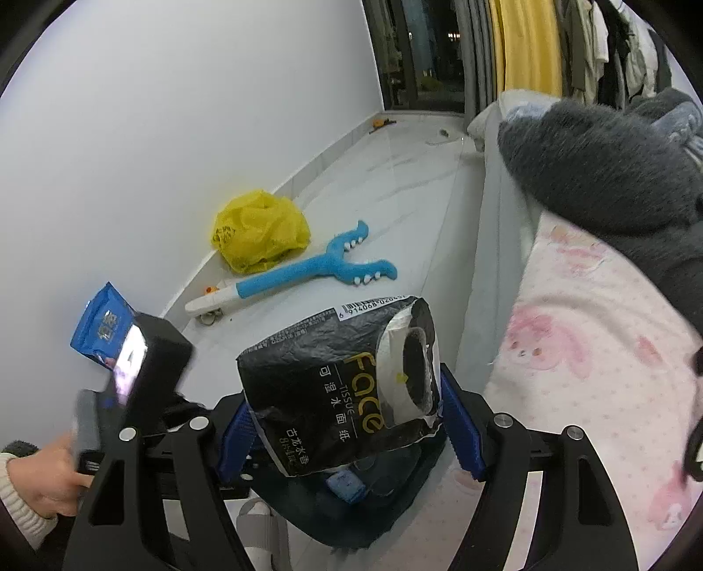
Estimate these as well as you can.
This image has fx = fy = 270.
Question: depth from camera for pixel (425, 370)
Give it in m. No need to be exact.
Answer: around 0.09 meters

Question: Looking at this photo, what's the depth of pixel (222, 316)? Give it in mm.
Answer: around 807 millimeters

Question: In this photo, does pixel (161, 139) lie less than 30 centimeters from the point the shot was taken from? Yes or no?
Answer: no

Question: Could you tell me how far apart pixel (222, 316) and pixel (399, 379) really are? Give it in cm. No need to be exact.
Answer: around 84 centimeters

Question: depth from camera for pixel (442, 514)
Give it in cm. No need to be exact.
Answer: around 12 centimeters

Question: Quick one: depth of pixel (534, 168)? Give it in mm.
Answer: around 178 millimeters

